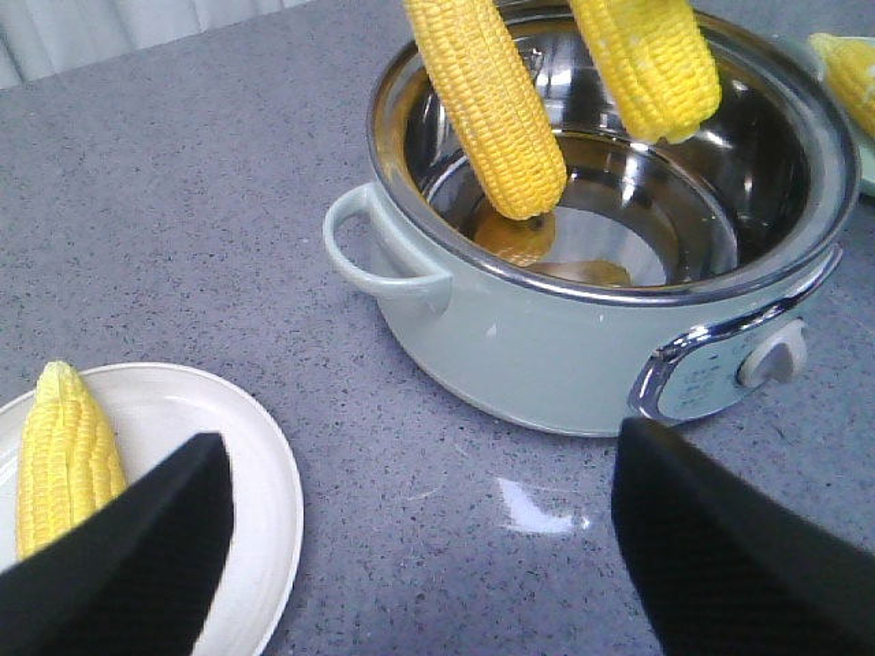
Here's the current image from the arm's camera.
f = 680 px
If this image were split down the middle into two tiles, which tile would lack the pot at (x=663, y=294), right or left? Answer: Left.
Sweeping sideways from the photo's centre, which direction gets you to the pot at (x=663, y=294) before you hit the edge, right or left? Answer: Right.
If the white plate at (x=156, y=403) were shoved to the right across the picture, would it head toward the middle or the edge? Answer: The middle.
